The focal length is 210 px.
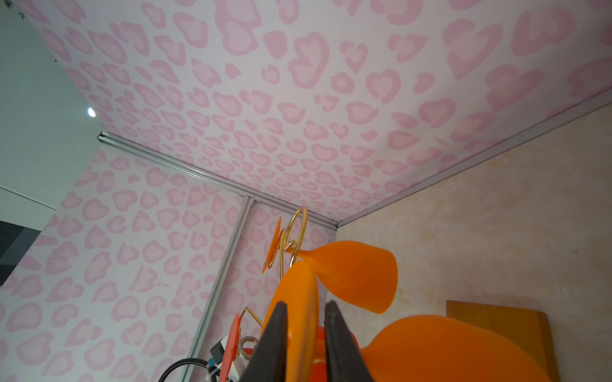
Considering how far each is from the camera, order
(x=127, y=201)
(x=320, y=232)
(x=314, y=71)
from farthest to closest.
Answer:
(x=320, y=232) → (x=127, y=201) → (x=314, y=71)

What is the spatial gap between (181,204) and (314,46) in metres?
0.714

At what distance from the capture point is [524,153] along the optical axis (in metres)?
0.344

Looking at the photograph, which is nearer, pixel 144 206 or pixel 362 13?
pixel 362 13

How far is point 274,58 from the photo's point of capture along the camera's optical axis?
38.9cm

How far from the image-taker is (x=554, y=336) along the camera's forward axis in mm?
251

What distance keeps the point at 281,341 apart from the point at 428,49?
38.8 cm

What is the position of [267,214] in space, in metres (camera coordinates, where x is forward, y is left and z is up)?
(0.910, 0.154, -0.089)

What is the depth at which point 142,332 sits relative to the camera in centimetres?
66.4

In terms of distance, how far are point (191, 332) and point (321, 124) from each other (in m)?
0.740

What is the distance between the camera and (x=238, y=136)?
61.4cm

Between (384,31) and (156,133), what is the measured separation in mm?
728

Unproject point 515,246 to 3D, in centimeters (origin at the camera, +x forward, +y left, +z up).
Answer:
(31.4, -31.2, -7.5)

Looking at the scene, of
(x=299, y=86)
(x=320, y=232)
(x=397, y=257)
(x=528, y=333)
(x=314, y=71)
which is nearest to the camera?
(x=528, y=333)

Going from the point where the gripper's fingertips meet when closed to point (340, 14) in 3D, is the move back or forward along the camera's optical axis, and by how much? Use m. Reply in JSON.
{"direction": "forward", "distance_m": 0.210}

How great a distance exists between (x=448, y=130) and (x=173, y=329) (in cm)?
92.0

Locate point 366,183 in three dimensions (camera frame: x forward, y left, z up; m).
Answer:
(0.645, -0.189, 0.023)

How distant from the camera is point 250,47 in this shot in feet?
1.262

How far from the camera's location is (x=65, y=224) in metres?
0.682

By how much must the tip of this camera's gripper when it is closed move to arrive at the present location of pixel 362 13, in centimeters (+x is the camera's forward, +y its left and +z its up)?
(20.2, -8.2, 28.3)

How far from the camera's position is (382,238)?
606 mm

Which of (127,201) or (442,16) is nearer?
(442,16)

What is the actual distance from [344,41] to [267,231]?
0.702 meters

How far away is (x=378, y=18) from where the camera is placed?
0.296 metres

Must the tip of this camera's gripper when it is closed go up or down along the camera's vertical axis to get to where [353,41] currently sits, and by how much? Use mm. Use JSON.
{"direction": "up", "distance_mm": 268}

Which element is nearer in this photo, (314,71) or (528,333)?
(528,333)

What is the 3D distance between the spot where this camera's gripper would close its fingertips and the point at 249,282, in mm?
791
